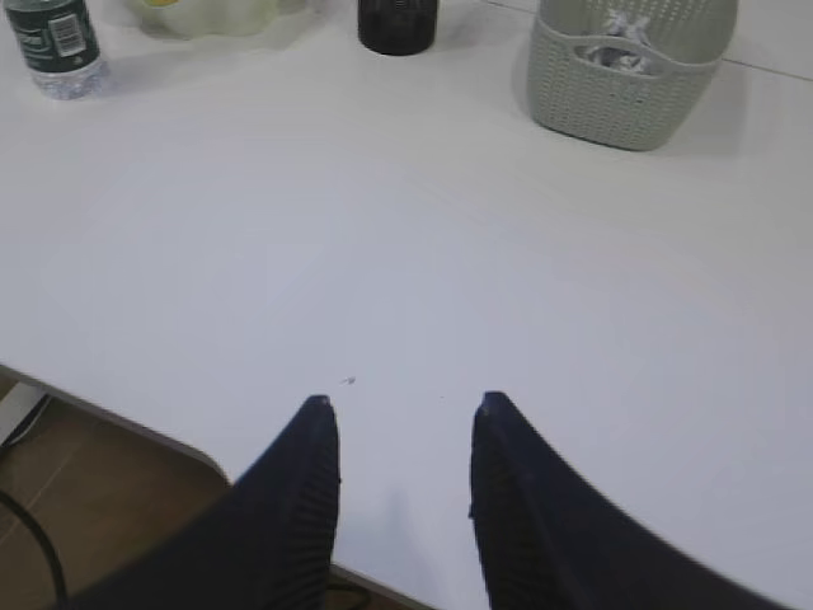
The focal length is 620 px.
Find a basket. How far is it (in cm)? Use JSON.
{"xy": [621, 76], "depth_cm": 47.8}
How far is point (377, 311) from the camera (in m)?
0.41
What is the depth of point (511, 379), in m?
0.38
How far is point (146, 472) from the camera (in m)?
1.08
